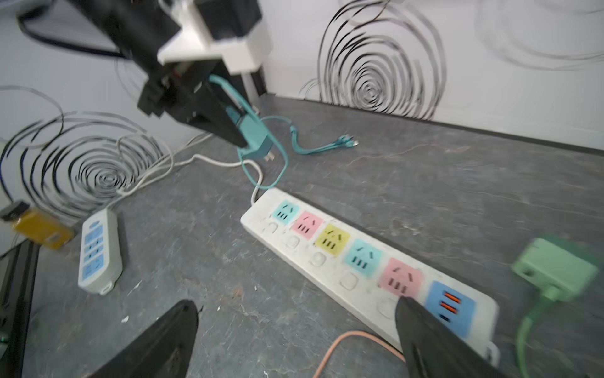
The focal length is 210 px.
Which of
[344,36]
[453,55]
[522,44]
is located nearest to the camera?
[522,44]

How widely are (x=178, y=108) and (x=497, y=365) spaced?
1.177 feet

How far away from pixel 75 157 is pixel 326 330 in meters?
0.69

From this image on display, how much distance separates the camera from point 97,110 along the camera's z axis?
0.53 metres

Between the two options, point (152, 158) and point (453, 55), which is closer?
point (453, 55)

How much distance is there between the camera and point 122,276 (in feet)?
1.18

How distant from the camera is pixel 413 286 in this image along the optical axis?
0.688ft

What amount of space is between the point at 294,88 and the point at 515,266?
2.151 feet

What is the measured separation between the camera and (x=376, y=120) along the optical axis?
18.14 inches

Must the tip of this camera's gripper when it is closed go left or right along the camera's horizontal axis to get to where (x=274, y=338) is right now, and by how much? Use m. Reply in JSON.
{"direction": "left", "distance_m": 0.024}

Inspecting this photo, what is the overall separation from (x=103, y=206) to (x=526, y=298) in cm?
77.9

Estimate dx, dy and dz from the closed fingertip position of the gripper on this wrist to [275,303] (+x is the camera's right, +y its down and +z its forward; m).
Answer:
(-0.026, 0.083, 0.169)

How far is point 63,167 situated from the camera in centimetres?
51.9

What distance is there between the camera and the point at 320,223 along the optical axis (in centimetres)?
28.8

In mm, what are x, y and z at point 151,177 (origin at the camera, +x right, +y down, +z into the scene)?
(-380, -25, 557)

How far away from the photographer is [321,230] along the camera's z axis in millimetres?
280

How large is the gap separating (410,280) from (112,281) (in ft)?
1.47

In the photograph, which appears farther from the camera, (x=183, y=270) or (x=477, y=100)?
(x=477, y=100)

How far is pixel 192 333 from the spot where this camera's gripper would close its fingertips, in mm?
47

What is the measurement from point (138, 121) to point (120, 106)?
5.1 centimetres

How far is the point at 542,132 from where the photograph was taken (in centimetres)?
33.6

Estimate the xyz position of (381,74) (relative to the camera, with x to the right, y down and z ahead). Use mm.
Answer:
(192, -237, 474)

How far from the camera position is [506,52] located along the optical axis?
0.32 metres

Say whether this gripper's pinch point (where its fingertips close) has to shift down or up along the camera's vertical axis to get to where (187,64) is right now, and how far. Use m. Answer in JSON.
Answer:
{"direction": "up", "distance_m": 0.151}

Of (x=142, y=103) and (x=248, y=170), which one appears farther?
(x=248, y=170)

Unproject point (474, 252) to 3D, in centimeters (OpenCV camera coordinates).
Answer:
(20.5, 6.9, 24.2)

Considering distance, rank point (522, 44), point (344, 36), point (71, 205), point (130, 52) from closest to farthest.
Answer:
point (130, 52)
point (522, 44)
point (344, 36)
point (71, 205)
